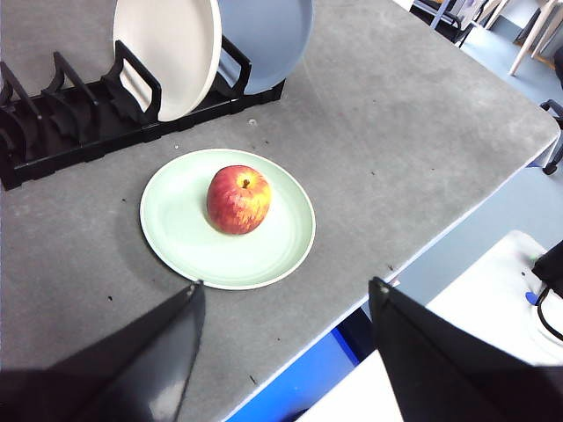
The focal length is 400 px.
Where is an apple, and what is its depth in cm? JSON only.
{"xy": [238, 200], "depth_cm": 42.3}
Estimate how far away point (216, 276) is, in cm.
43.2
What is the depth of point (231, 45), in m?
0.57
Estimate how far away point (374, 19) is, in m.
0.91
